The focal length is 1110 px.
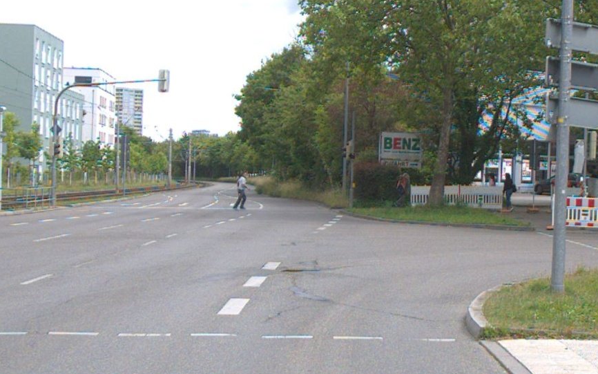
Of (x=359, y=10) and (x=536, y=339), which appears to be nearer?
(x=536, y=339)

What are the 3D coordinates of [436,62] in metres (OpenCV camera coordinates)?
(5.58, -4.81, 45.02)

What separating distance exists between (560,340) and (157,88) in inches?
1737

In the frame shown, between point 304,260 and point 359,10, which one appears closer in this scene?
point 304,260

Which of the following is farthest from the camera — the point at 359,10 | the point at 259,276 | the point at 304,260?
the point at 359,10

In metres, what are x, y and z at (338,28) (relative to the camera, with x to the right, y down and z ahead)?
(1.51, -5.72, 42.28)

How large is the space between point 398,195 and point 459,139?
3.90 m

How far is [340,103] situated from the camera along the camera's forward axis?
60.8 meters

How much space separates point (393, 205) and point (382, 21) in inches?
287

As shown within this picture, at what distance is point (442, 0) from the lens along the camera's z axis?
4647cm

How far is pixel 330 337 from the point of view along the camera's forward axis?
10983 mm

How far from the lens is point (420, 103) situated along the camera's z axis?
48.9m

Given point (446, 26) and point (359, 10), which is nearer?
point (359, 10)

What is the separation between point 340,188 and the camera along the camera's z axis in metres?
60.5

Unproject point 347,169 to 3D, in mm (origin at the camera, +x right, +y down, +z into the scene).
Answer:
(2604, -923, 59054)

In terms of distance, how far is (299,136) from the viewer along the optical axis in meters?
72.8

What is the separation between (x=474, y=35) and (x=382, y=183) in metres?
13.0

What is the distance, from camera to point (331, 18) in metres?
42.5

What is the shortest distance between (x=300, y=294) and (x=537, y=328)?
15.0 feet

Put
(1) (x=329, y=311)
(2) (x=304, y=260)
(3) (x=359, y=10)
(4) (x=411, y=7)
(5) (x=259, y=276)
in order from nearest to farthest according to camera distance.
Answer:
(1) (x=329, y=311) → (5) (x=259, y=276) → (2) (x=304, y=260) → (3) (x=359, y=10) → (4) (x=411, y=7)

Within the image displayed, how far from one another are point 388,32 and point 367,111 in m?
19.4

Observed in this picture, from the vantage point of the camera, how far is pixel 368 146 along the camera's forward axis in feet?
195

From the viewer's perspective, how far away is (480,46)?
4009 cm
